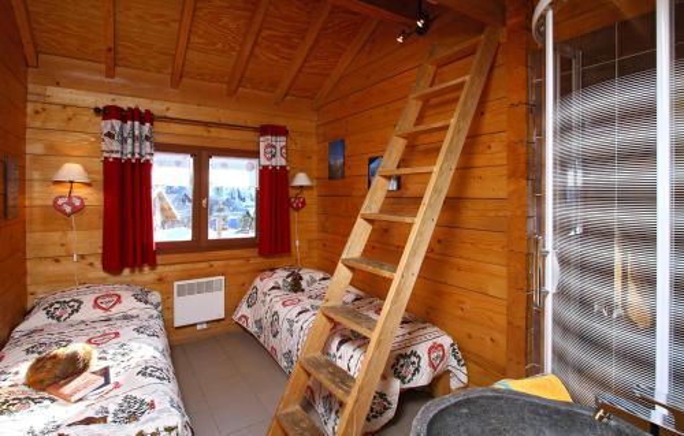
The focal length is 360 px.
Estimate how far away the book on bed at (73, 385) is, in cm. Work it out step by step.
Edge pixels: (47, 392), (109, 367)
Real size ~ 30.6 cm
Size in the image = sqrt((109 - 47)**2 + (392 - 367)**2) = 67 px
Distance = focal length * real size / size in the image = 360 * 30.6 / 67 = 164.4 cm
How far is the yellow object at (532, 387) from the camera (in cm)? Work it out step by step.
Edge pixels: (493, 384), (573, 401)
Real size ~ 24.6 cm
Size in the image = sqrt((573 - 493)**2 + (401 - 384)**2) = 82 px
Distance = focal length * real size / size in the image = 360 * 24.6 / 82 = 108.0 cm
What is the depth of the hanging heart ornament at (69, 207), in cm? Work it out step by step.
Edge pixels: (52, 205), (85, 205)
Real size ~ 25.6 cm
Size in the image = 85 - 52 = 33 px
Distance = focal length * real size / size in the image = 360 * 25.6 / 33 = 279.3 cm
